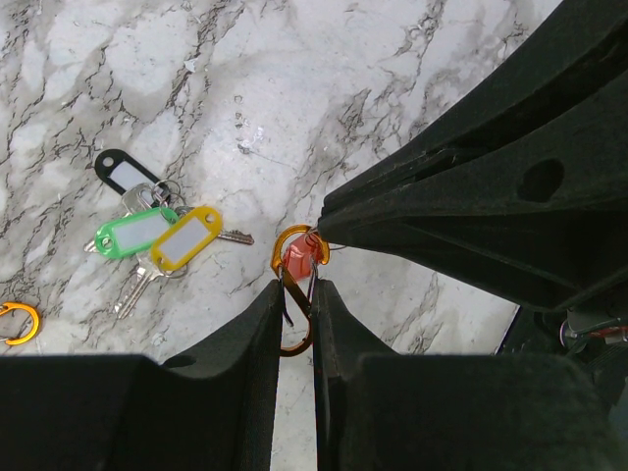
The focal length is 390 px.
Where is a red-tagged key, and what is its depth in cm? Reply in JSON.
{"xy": [304, 250], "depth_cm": 15.2}
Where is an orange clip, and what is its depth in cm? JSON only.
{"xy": [10, 306], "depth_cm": 20.4}
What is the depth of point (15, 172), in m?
0.217
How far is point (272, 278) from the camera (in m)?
0.255
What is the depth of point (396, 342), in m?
0.278
